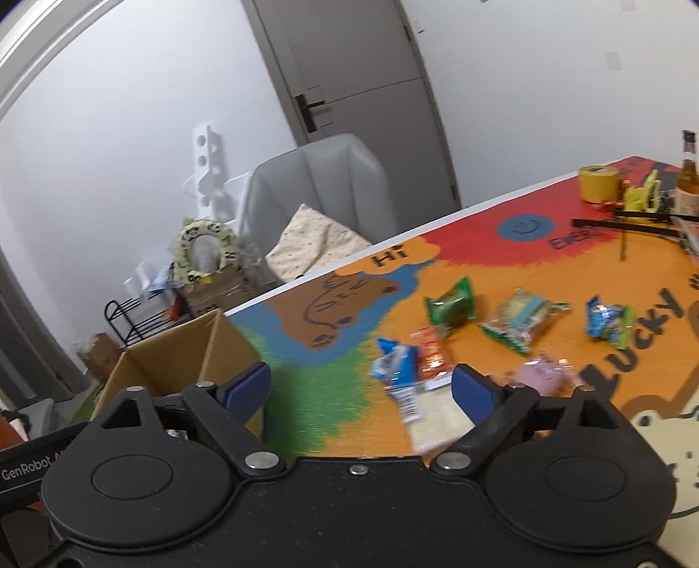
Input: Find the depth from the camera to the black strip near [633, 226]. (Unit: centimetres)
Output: about 33.9 cm
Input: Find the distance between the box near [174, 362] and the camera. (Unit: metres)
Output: about 0.336 m
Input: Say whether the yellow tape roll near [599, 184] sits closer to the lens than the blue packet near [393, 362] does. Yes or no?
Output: no
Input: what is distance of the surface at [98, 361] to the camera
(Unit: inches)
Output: about 71.1 in
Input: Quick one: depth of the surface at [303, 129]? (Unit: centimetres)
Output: about 169.8 cm
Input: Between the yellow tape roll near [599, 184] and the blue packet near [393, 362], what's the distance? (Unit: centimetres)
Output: about 46.0 cm
